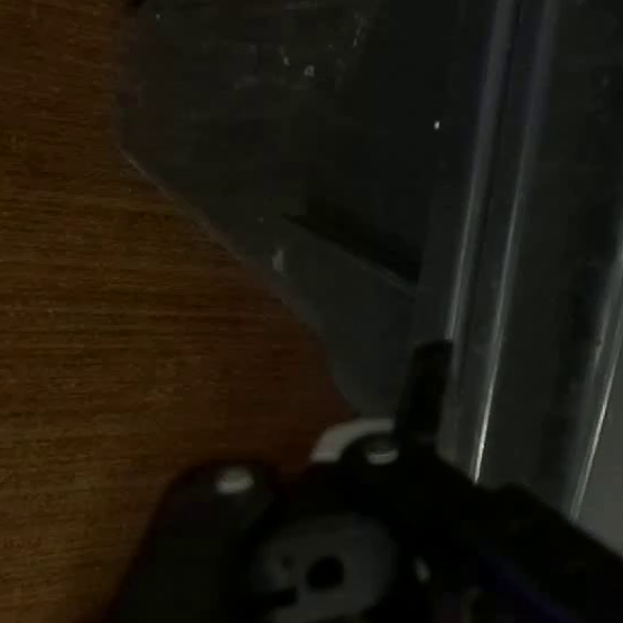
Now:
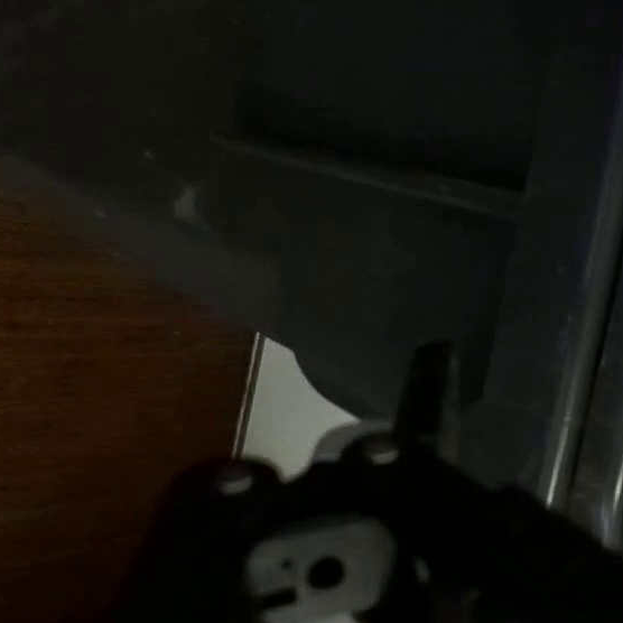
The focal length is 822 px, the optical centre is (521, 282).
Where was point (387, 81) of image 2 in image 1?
[385, 181]
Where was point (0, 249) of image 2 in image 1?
[225, 259]
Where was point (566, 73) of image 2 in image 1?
[436, 206]
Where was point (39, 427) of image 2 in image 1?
[256, 405]
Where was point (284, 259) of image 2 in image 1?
[330, 308]
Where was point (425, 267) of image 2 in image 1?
[396, 326]
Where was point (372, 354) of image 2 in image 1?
[372, 386]
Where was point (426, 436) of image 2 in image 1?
on the gripper
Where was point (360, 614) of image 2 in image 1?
on the gripper
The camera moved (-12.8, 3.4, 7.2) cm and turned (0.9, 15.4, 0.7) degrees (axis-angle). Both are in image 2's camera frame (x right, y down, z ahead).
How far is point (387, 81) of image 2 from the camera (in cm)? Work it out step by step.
In image 1: (385, 181)
Lens distortion: small
With the camera's turn undone = (385, 181) rotated by (-0.9, -15.4, -0.7) degrees = (140, 189)
Disparity in x = 140 - 387 = -247 px
Pixels from centre = 140 - 521 = -381 px
Depth = (focal length × move right - pixels from centre × move ahead) / disparity = (822 × (-12.8) - (-381) × 7.2) / (-247) = (-10521.6 - (-2743.2)) / (-247) = -7778.4 / (-247) = 31.5 cm
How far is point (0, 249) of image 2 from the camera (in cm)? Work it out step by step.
In image 1: (225, 259)
Lens distortion: small
With the camera's turn undone = (225, 259) rotated by (-0.9, -15.4, -0.7) degrees = (-59, 275)
Disparity in x = -59 - 0 = -59 px
Pixels from centre = -59 - 521 = -580 px
Depth = (focal length × move right - pixels from centre × move ahead) / disparity = (822 × (-12.8) - (-580) × 7.2) / (-59) = (-10521.6 - (-4176)) / (-59) = -6345.6 / (-59) = 107.6 cm
